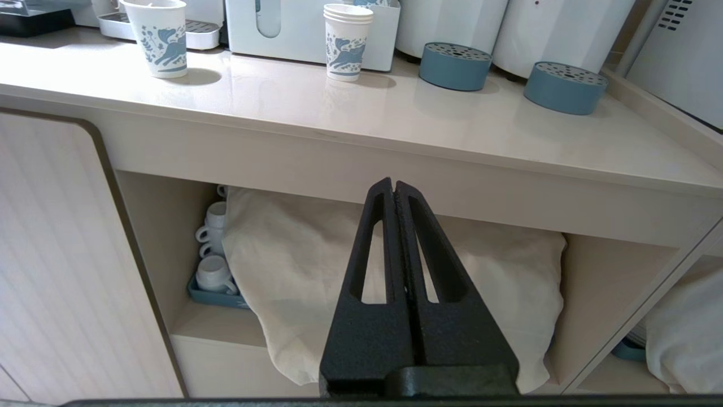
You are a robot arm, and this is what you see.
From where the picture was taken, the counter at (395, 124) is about 19in away.
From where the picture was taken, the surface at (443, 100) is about 23in away.
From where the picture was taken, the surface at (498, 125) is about 21in away.
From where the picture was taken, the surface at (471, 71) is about 24in away.
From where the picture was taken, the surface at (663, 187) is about 18in away.
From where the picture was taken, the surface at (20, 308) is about 27in away.
